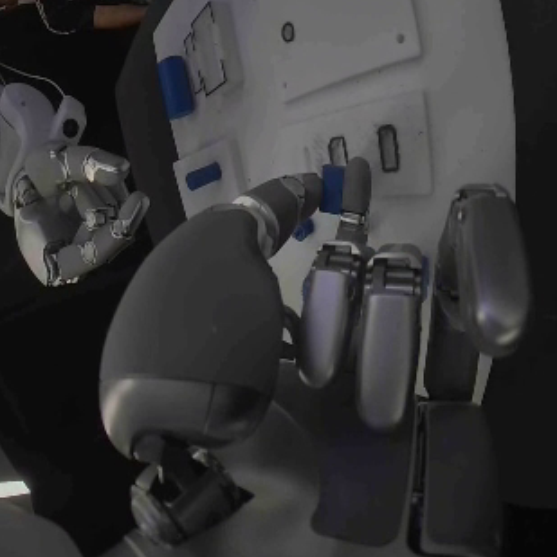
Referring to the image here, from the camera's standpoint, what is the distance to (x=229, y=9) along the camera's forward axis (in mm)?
165

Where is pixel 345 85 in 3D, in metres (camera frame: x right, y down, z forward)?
(0.045, -0.103, 0.138)

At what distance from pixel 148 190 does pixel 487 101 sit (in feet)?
1.93

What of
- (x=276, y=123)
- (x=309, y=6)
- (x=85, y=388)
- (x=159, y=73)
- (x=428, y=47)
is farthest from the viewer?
(x=85, y=388)

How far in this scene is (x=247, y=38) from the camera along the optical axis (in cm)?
16.9

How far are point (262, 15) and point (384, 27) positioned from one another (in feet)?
0.33

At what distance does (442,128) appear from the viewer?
0.364 ft

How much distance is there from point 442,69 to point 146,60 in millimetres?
436

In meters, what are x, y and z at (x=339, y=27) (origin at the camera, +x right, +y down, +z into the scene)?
(0.038, -0.124, 0.114)

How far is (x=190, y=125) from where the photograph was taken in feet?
0.91

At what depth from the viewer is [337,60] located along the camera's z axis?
0.413 ft

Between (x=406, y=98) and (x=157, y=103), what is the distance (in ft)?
1.25

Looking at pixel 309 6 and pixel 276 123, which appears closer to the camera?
pixel 309 6

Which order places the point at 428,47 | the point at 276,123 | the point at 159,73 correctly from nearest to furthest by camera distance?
the point at 428,47 < the point at 276,123 < the point at 159,73

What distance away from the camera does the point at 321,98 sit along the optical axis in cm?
15.3

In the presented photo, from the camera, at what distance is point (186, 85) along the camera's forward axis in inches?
9.35

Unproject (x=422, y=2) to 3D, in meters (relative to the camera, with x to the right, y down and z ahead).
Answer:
(0.083, -0.121, 0.083)

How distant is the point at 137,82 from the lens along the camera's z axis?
357 millimetres

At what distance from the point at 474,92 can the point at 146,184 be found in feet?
1.93

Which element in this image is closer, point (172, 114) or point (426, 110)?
point (426, 110)

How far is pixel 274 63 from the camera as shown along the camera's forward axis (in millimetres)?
156

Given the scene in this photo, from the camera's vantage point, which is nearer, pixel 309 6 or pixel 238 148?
pixel 309 6

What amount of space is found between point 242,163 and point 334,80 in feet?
0.42
